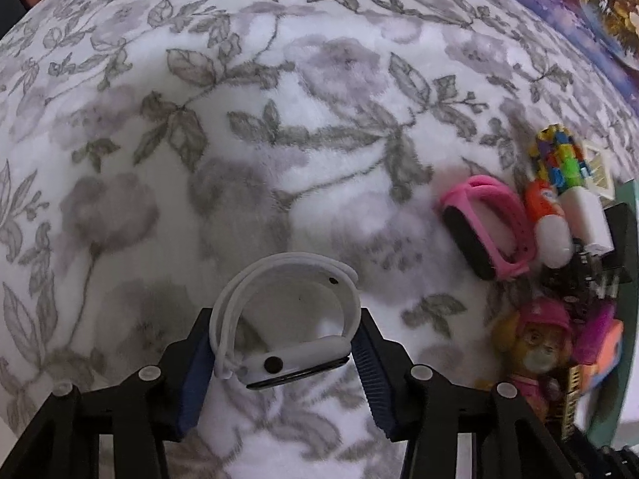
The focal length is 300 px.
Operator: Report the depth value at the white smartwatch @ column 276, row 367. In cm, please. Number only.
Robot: 9
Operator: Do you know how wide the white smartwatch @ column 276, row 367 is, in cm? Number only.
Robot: 5
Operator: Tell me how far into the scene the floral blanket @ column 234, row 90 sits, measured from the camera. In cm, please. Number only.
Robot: 16
